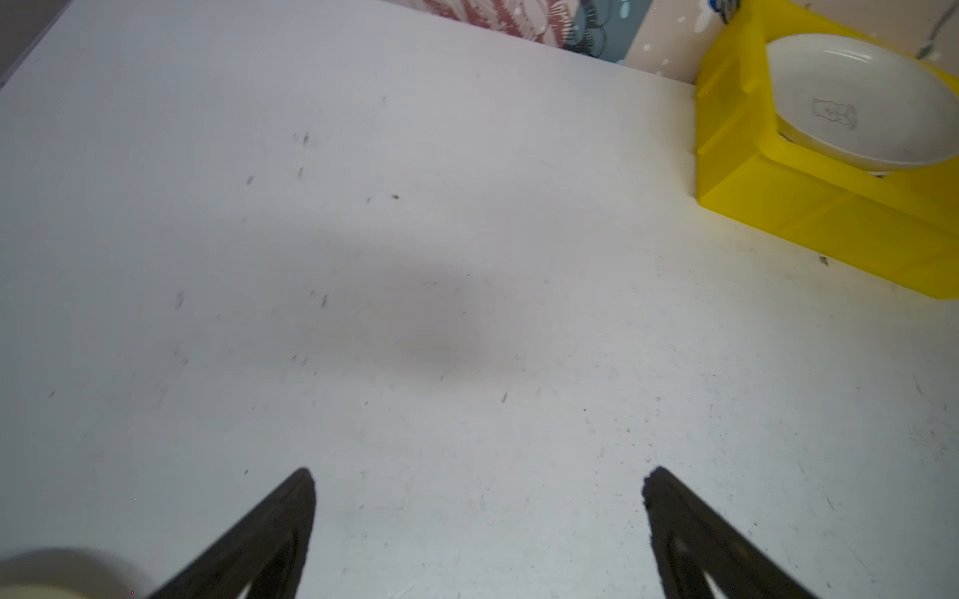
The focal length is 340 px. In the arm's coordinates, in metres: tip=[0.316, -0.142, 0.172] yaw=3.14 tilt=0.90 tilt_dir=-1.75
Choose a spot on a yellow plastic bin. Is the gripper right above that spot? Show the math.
Yellow plastic bin: at (778, 207)
Where the gripper would land: (425, 465)
Gap right in the picture ≈ 0.355 m
Gap up in the picture ≈ 0.224 m
Picture right, in the arm's axes = (cos(yaw), sin(yaw)) = (cos(3.14), sin(3.14)) = (-1.000, 0.002)
Picture up, in the arm's axes = (-sin(yaw), cos(yaw)) = (-0.002, -1.000)
Move = gap right × picture right + gap up × picture up = 0.355 × (-1.000, 0.002) + 0.224 × (-0.002, -1.000) = (-0.355, -0.223) m
Goal = tip + move = (0.316, -0.142) + (-0.355, -0.223) = (-0.039, -0.365) m
Length of the move = √((-0.355)² + (-0.223)²) = 0.419 m
Lined up (within 0.02 m)? 0.419 ≥ 0.02, so no
